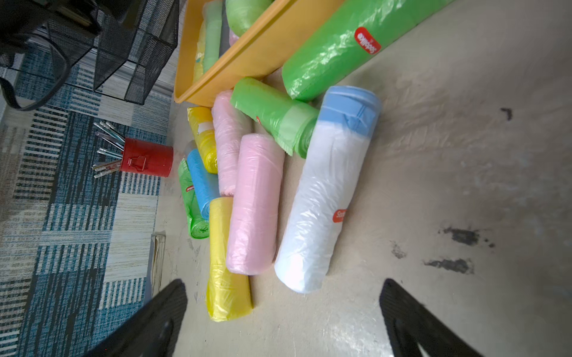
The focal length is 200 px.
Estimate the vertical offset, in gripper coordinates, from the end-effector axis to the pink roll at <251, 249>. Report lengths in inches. down 2.6
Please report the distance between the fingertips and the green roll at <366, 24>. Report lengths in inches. 6.8
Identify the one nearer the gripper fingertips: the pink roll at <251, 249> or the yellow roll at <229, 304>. pink roll
